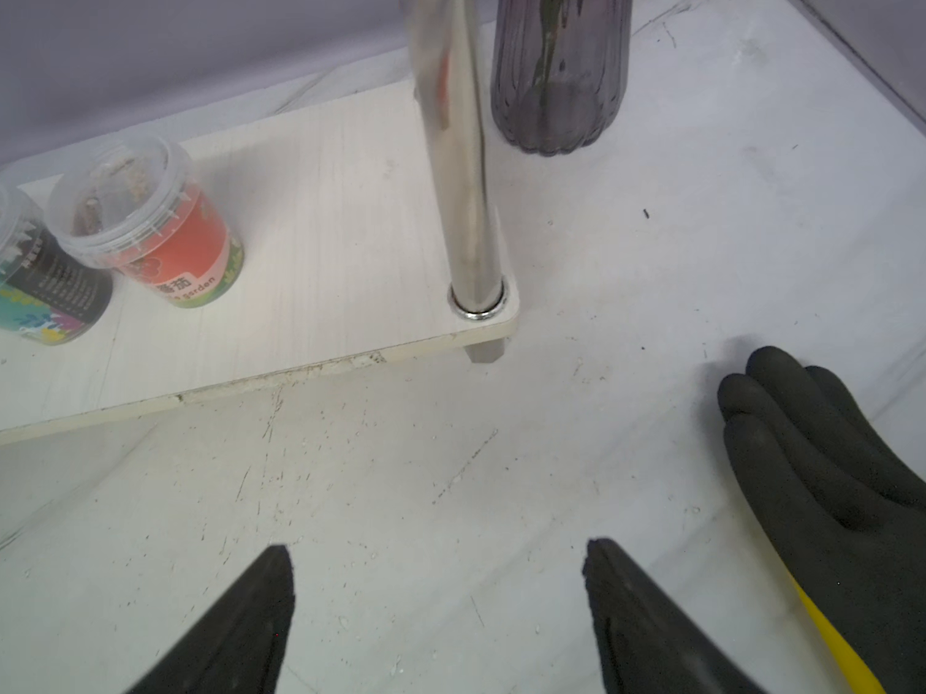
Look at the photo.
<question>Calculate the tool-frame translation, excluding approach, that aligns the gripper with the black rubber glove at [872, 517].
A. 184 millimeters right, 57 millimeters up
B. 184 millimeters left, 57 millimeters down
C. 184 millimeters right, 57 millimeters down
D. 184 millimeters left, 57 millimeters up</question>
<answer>C</answer>
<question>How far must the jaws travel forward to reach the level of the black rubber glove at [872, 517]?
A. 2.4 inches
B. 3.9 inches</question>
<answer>A</answer>
